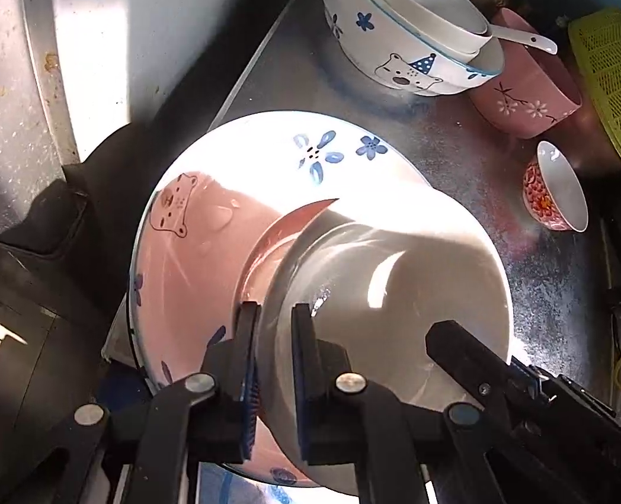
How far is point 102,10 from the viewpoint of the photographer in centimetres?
10.8

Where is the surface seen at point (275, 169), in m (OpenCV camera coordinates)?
(-0.018, -0.042, 0.183)

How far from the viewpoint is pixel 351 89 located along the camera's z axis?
0.966 feet

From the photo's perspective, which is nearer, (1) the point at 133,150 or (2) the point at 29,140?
(2) the point at 29,140

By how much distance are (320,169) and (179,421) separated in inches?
6.30

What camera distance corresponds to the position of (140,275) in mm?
122

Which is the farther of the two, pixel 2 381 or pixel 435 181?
pixel 2 381

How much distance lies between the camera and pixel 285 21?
11.56 inches

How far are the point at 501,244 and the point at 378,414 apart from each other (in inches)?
11.70

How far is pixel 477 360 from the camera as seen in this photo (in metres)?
0.118

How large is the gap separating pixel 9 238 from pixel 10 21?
138mm

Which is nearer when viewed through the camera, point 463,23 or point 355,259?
point 355,259

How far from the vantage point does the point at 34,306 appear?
0.719 metres

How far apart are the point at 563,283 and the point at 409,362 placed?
1.065 feet

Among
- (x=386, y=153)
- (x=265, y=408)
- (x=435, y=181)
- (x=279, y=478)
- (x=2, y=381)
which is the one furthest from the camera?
(x=2, y=381)

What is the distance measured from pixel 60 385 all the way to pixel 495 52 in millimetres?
1029

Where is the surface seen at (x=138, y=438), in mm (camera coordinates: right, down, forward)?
(-34, 40, 63)

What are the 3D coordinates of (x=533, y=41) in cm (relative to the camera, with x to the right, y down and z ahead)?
(23.0, -20.3, 27.1)

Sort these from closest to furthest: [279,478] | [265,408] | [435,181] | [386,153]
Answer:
[265,408]
[279,478]
[386,153]
[435,181]

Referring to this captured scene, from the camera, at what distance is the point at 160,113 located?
0.262 meters

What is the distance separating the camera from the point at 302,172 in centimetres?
19.4

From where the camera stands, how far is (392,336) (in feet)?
0.484

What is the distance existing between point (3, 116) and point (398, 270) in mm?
158
